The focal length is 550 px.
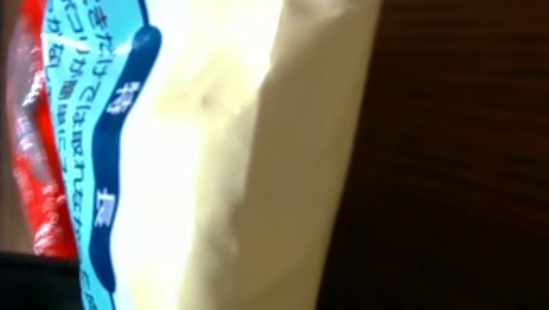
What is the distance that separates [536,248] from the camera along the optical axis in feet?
0.302

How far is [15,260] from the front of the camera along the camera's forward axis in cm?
15.7

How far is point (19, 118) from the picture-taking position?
0.244 m

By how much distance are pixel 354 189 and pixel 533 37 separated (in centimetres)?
4.5

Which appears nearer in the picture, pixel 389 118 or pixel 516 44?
pixel 516 44

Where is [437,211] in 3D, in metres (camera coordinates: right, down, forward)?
(0.029, 0.011, 0.106)

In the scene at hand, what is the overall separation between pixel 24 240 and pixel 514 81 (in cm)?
40.4

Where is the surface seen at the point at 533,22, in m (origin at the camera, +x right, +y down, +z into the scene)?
(0.040, -0.020, 0.094)

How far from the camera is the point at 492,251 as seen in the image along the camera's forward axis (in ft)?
0.320

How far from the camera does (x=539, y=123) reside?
0.303ft

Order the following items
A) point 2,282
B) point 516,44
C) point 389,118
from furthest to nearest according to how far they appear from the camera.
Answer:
point 2,282
point 389,118
point 516,44

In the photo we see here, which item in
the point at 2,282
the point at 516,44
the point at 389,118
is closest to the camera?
the point at 516,44

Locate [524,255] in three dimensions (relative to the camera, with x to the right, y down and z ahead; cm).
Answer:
(3.9, 1.6, 9.3)

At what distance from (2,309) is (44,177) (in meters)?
0.104

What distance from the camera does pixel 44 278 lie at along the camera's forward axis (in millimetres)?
158

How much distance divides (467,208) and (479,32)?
0.099 ft

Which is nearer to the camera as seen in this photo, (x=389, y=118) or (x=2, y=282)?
(x=389, y=118)

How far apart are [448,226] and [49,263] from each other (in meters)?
0.117

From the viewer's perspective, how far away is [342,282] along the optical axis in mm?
125

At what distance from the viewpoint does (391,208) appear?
11.5 cm

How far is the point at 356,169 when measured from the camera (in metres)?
0.123

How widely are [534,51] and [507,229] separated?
0.094 feet
